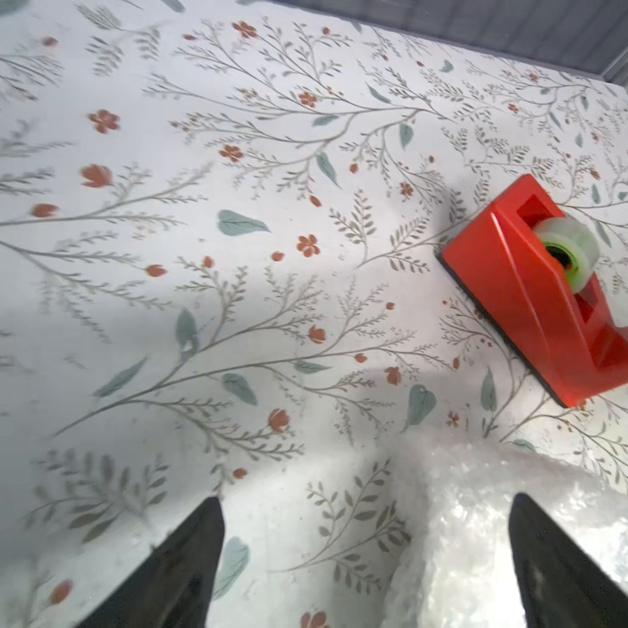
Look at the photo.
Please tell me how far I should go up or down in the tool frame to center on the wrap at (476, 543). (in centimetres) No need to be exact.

6cm down

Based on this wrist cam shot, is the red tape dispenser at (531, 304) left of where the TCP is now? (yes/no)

no

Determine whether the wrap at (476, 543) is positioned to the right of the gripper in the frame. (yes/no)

yes

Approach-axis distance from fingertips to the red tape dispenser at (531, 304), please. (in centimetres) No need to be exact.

16cm

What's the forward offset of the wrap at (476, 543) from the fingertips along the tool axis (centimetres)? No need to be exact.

3cm

